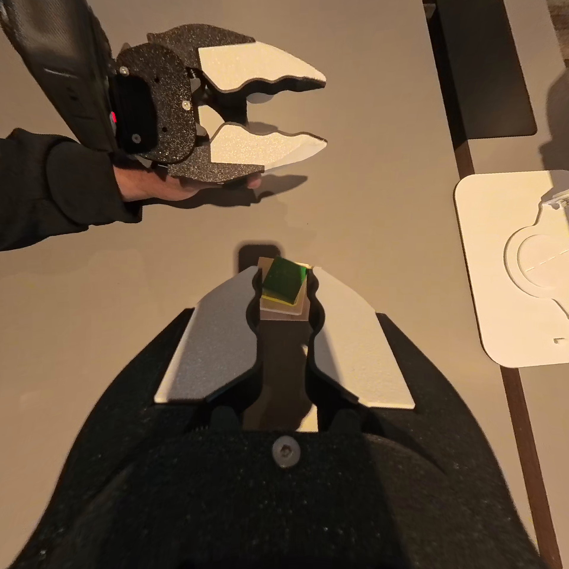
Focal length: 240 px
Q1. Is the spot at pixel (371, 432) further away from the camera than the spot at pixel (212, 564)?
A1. yes

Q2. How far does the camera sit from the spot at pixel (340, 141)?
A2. 296 mm

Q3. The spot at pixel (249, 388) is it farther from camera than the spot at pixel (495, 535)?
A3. yes

